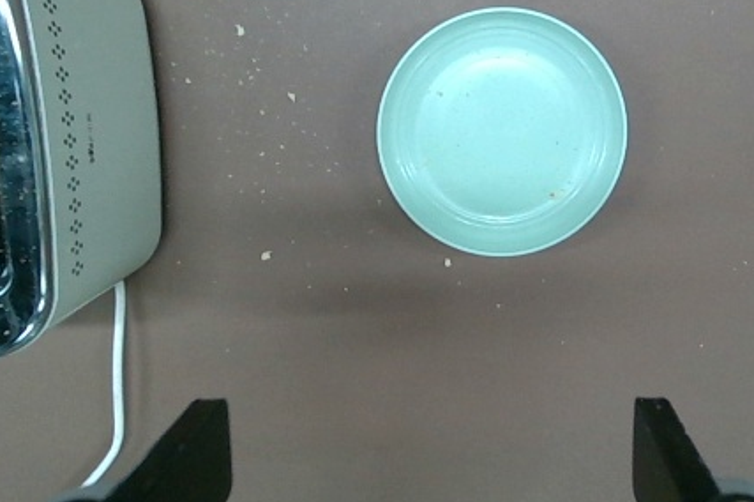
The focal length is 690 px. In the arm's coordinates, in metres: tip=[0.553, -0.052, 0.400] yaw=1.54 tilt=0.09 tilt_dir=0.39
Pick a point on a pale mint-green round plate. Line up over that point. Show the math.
Pale mint-green round plate: pixel (500, 119)
Going straight down, the gripper lands at: (446, 147)
Gap right in the image ≈ 0.044 m
Gap up in the image ≈ 0.021 m
Image right, in the arm's axes = (cos(yaw), sin(yaw)) = (cos(1.54), sin(1.54)) = (0.031, 1.000)
Image up, in the arm's axes = (-sin(yaw), cos(yaw)) = (-1.000, 0.031)
Move = gap right * image right + gap up * image up = 0.044 * (0.031, 1.000) + 0.021 * (-1.000, 0.031) = (-0.020, 0.045) m
Goal = tip + move = (0.553, -0.052) + (-0.020, 0.045) = (0.533, -0.007) m
Length of the move = sqrt((-0.020)^2 + 0.045^2) = 0.049 m
Lined up to begin with (within 0.02 m)? 0.049 >= 0.02, so no
